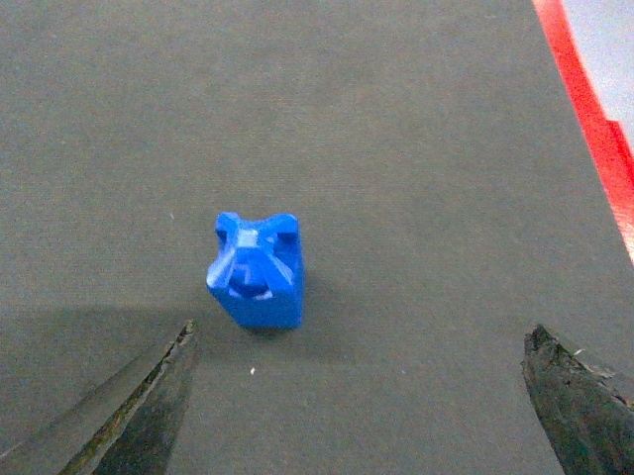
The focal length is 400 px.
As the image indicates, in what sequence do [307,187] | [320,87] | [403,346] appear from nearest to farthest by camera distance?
[403,346]
[307,187]
[320,87]

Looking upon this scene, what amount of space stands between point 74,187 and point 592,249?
0.419 meters

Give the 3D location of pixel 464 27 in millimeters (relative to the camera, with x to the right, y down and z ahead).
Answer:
(157, -243, 439)

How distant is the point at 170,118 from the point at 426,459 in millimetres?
347

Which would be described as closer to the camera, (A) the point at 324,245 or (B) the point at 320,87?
(A) the point at 324,245

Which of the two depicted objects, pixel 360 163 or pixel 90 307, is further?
pixel 360 163

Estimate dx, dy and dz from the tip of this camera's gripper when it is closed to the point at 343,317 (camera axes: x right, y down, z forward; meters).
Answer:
(0.005, 0.028, 0.177)

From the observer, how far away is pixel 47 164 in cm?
34.3

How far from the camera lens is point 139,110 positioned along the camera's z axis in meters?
0.375

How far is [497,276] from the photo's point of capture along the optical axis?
0.293m

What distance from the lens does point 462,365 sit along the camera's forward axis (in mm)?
263

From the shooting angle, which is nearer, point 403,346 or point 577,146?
point 403,346

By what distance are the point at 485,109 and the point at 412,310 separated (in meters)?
0.222

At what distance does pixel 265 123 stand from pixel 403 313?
0.699ft

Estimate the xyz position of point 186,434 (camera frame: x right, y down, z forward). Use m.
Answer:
(-0.084, 0.118, 0.245)

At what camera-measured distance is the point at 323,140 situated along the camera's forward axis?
35.8cm

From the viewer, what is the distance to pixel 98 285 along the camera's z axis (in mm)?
290

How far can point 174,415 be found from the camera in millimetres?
87

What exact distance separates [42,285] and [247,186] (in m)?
0.168

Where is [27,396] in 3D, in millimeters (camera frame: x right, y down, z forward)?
(-191, 98, 255)

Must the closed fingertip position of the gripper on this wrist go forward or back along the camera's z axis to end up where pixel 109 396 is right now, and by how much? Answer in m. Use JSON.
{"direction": "back", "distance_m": 0.030}

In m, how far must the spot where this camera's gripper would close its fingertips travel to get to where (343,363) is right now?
0.171

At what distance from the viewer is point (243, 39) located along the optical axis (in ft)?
1.398

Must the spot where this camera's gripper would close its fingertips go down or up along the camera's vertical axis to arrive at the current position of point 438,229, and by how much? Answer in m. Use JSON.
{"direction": "up", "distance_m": 0.035}

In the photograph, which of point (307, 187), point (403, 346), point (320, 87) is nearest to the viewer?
point (403, 346)

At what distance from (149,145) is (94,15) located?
21.8 cm

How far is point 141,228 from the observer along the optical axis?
0.312 m
